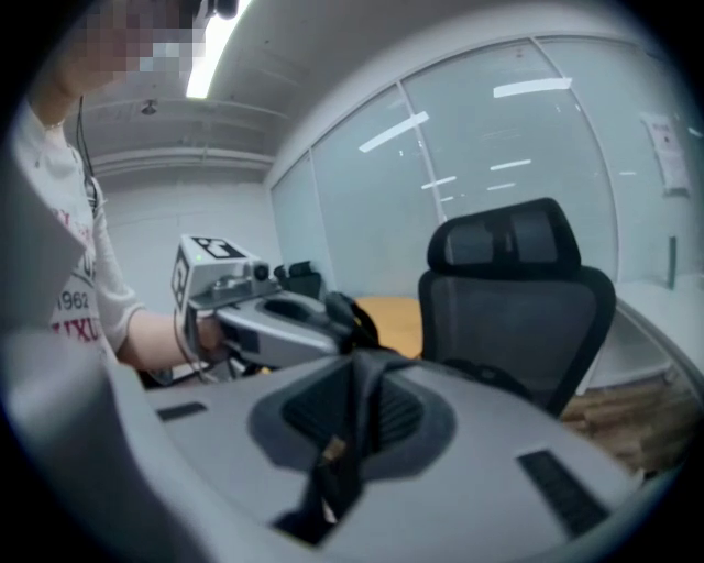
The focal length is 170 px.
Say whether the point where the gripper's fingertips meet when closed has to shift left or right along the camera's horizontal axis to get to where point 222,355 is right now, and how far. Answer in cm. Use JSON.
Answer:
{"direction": "left", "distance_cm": 11.7}

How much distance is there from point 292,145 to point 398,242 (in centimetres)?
177.2

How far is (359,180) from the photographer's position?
1170mm

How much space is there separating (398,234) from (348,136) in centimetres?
94.9

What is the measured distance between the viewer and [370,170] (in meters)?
1.089

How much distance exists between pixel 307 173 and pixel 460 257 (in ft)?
5.665

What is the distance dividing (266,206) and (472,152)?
251.8cm

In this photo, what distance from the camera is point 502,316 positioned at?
334 mm

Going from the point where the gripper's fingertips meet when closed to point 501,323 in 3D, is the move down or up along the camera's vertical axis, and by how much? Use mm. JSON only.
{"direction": "down", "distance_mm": 63}

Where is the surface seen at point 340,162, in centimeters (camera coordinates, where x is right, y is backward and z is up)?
(-11.6, -124.0, 99.1)

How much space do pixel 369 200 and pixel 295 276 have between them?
1.143 m

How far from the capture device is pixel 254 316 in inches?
4.52

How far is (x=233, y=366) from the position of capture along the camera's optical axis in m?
0.127

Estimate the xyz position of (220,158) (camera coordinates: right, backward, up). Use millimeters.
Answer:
(-1668, -1462, 1498)

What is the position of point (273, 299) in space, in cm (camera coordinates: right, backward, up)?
(-8.0, -15.4, -2.1)

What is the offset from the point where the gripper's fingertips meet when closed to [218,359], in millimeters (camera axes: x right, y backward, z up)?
(-121, -15, -23)

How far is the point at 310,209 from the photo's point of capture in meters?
1.603

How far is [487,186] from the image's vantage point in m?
0.672

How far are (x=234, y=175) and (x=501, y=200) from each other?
9.972 ft

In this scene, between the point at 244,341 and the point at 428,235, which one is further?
the point at 428,235

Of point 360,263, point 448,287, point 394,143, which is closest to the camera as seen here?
point 448,287

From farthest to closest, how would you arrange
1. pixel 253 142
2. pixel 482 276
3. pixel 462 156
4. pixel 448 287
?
pixel 253 142 → pixel 462 156 → pixel 448 287 → pixel 482 276

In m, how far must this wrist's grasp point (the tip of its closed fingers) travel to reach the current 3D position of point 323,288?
1.644

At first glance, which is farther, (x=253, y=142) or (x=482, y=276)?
(x=253, y=142)

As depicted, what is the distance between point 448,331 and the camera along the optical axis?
1.461 feet

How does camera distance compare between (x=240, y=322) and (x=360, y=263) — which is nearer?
(x=240, y=322)

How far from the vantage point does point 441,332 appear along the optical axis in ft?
1.514
